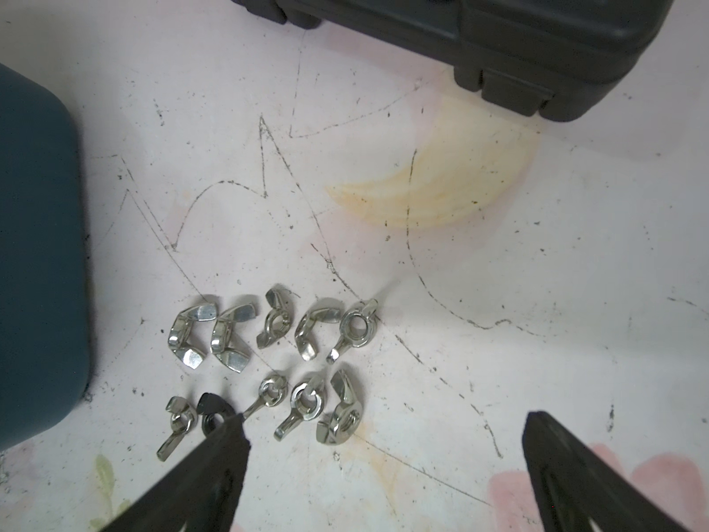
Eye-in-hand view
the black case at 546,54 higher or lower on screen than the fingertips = higher
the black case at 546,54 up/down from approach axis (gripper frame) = up 103mm
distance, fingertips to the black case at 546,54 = 143mm
